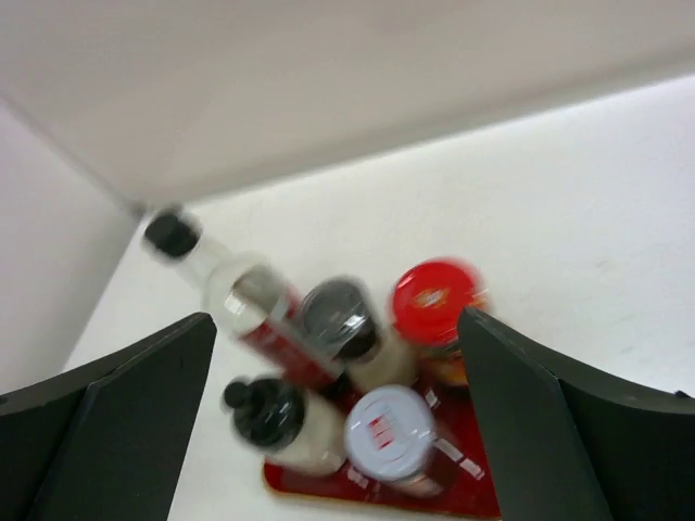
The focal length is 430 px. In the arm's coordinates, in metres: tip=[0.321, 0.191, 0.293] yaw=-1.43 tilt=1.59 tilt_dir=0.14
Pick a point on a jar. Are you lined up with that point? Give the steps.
Jar: at (396, 445)
Going straight down, the gripper lands at: (495, 491)
Offset right in the picture ~ -0.044 m
Offset up in the picture ~ 0.013 m
Picture right, in the arm's axes = (cos(yaw), sin(yaw)) = (cos(-1.43), sin(-1.43)) = (0.140, -0.990)
Picture up, in the arm's axes = (-sin(yaw), cos(yaw)) = (0.990, 0.140)
Move = offset right * picture right + offset up * picture up = -0.044 * (0.140, -0.990) + 0.013 * (0.990, 0.140) = (0.007, 0.045) m
New position = tip + move = (0.321, 0.191) + (0.007, 0.045) = (0.328, 0.236) m
Distance to move = sqrt(0.007**2 + 0.045**2) = 0.046 m
Lined up (within 0.02 m)? 0.046 >= 0.02, so no
